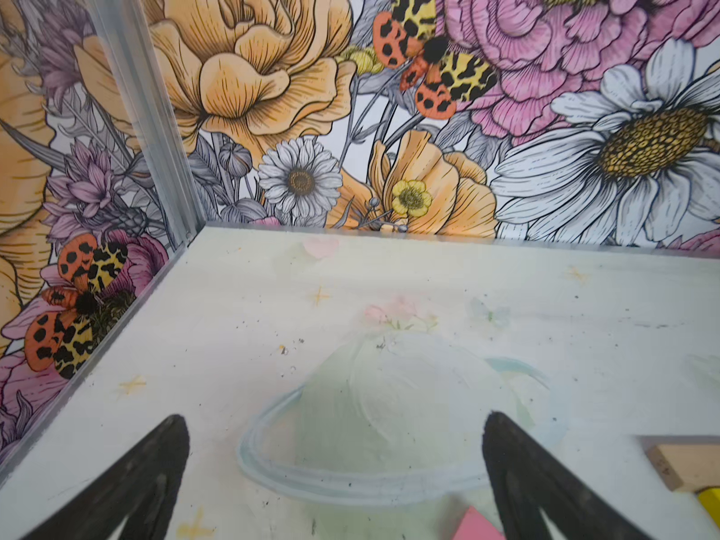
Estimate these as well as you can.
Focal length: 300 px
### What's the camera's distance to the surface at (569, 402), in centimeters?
Around 28.1 cm

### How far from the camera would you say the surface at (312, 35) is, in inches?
Around 13.5 in

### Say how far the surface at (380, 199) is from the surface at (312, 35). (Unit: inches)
Around 8.4 in

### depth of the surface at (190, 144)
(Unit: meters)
Around 0.428 m

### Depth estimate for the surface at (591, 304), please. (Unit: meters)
Around 0.370 m

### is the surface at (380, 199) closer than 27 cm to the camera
No

